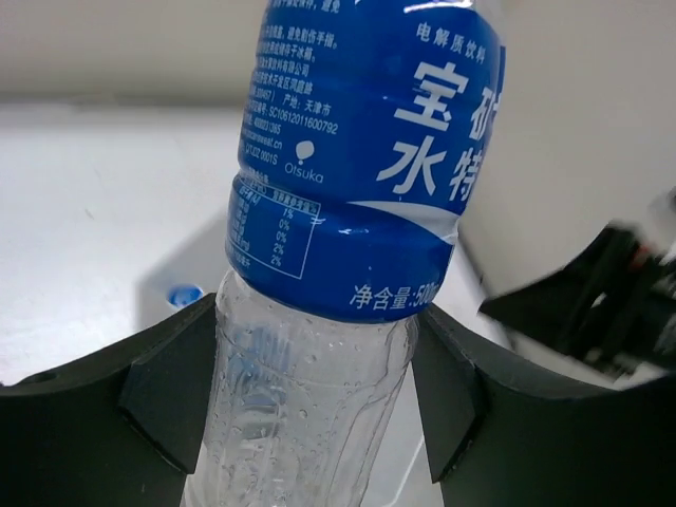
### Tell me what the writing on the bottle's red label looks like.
The bottle's label is actually blue, with mostly white Chinese writing on it.

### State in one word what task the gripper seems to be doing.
Grasping

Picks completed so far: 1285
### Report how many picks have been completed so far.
1285 picks

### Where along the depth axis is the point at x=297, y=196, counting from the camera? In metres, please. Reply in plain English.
Approximately 0.095 m.

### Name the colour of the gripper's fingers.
Black

